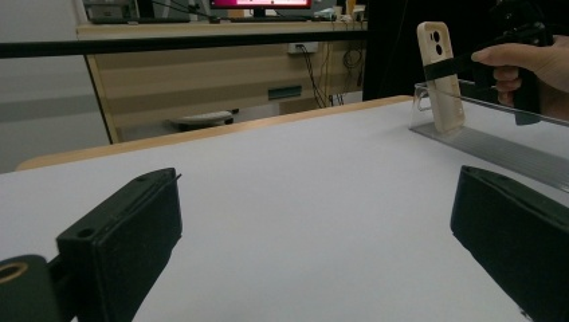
Input: Is the surface at (403, 51) set back farther from the camera than the surface at (234, 101)?
Output: No.
Input: Let me know the depth of the surface at (325, 215). [centimeters]
Output: 27.8 centimetres.
Input: how far past the surface at (440, 303) is the surface at (28, 14), depth-wise
[centimeters]
Output: 81.8 centimetres.
Input: Between the surface at (444, 129) and the surface at (28, 85), which is nearer the lens?
Output: The surface at (444, 129).
Input: How distant is the surface at (234, 101) from the surface at (28, 85)? [centimeters]
Output: 83.3 centimetres.
